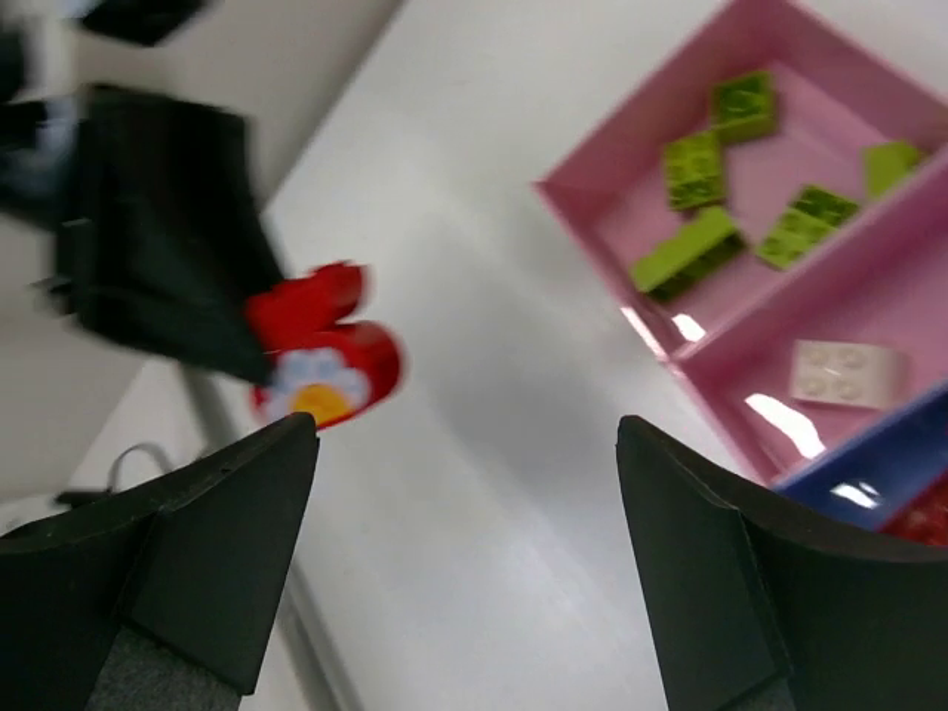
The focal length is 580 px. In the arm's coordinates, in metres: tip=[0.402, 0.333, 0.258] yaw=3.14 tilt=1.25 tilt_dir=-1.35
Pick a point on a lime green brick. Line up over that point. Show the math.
Lime green brick: at (745, 99)
Spot straight below the gripper: (704, 488)
Gap right in the picture ≈ 0.058 m
Gap up in the picture ≈ 0.226 m
Picture right, in the arm's axes = (cos(yaw), sin(yaw)) = (cos(3.14), sin(3.14)) = (-1.000, 0.002)
Picture up, in the arm's axes = (-sin(yaw), cos(yaw)) = (-0.002, -1.000)
Move = gap right × picture right + gap up × picture up = 0.058 × (-1.000, 0.002) + 0.226 × (-0.002, -1.000) = (-0.058, -0.226) m
Goal = tip + move = (0.402, 0.333) + (-0.058, -0.226) = (0.344, 0.107) m
Length of the move = √((-0.058)² + (-0.226)²) = 0.233 m
Lined up before moving (within 0.02 m)? 0.233 ≥ 0.02, so no
